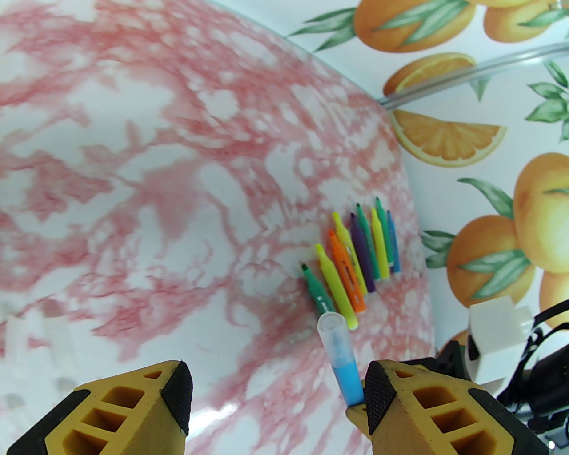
To get the blue felt-tip pen located at (x=332, y=327) sharp after focusing on the green felt-tip pen located at (x=317, y=289), would the focus have to move closer in? Answer in JSON.
=> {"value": "yes"}
After giving the photo a quarter turn to the left, is the gripper above or below the yellow pen located at (x=326, y=266)? Answer in JSON.
=> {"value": "below"}
If pixels are streamed from the bottom row upward, does the purple pen located at (x=358, y=237) arrive before the blue felt-tip pen located at (x=332, y=327)? Answer in JSON.
=> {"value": "no"}
If someone wrongly assumed the yellow pen located at (x=326, y=266) and the blue felt-tip pen located at (x=332, y=327) were equally far from the camera, would they overestimate or underestimate how big the yellow pen located at (x=326, y=266) is compared with the blue felt-tip pen located at (x=332, y=327)? Answer in JSON.
=> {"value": "underestimate"}
Suppose the photo is turned upside down. Does the blue felt-tip pen located at (x=332, y=327) end up nearer the bottom than the purple pen located at (x=358, y=237)? Answer in JSON.
=> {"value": "no"}
